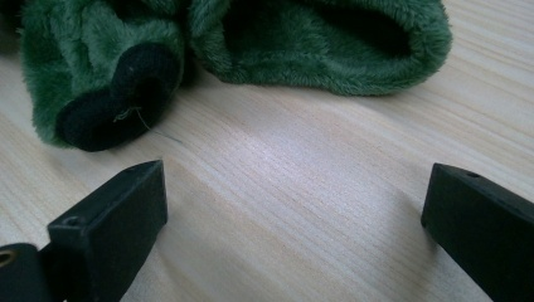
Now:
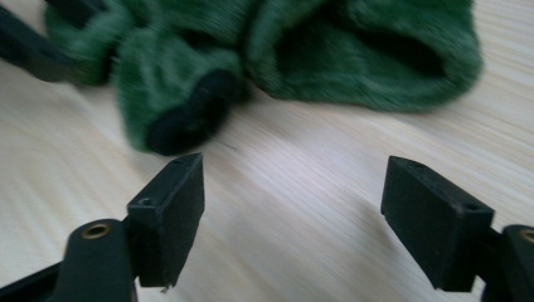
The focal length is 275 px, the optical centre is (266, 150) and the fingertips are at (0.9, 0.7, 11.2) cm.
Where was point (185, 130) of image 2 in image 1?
[114, 119]
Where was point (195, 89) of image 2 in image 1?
[120, 68]
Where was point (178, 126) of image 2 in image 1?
[102, 114]
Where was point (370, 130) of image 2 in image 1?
[331, 116]
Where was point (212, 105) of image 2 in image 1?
[144, 87]
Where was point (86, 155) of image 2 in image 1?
out of view
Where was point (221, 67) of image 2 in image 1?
[152, 40]
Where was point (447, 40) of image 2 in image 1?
[414, 11]
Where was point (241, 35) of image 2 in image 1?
[181, 4]
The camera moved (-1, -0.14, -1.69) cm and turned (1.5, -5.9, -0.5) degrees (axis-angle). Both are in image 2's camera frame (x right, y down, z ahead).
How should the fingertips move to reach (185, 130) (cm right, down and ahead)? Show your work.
Same point in image 1: (114, 119)
Lens distortion: small
With the camera's turn undone = (114, 119) rotated by (-1.5, 5.9, 0.5) degrees = (150, 126)
Disparity in x = 150 − 185 = -35 px
Pixels from centre = 150 − 266 = -116 px
Depth = (focal length × move right − pixels from centre × move ahead) / disparity = (275 × (-1) − (-116) × (-1.69)) / (-35) = (-275 − 196.04) / (-35) = -471.04 / (-35) = 13.5 cm
Right of the camera = (x − centre x) × depth / focal length = (185 − 266) × 13.5 / 275 = -4.0 cm
Down from the camera = (y − centre y) × depth / focal length = (130 − 150) × 13.5 / 275 = -1.0 cm
From the fingertips = (right, down, depth) − fingertips = (-4.0, -1.0, 13.5) − (0.9, 0.7, 11.2) = (-4.9, -1.7, 2.3) cm
Between the fingers? no
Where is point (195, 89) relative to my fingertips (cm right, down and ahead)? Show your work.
Same point in image 1: (120, 68)
Lens distortion: small
With the camera's turn undone = (120, 68) rotated by (-1.5, 5.9, 0.5) degrees = (156, 78)
Disparity in x = 156 − 195 = -39 px
Pixels from centre = 156 − 266 = -110 px
Depth = (focal length × move right − pixels from centre × move ahead) / disparity = (275 × (-1) − (-110) × (-1.69)) / (-39) = (-275 − 185.9) / (-39) = -460.9 / (-39) = 11.8 cm
Right of the camera = (x − centre x) × depth / focal length = (195 − 266) × 11.8 / 275 = -3.0 cm
Down from the camera = (y − centre y) × depth / focal length = (89 − 150) × 11.8 / 275 = -2.6 cm
From the fingertips = (right, down, depth) − fingertips = (-3.0, -2.6, 11.8) − (0.9, 0.7, 11.2) = (-3.9, -3.3, 0.6) cm
Between the fingers? no
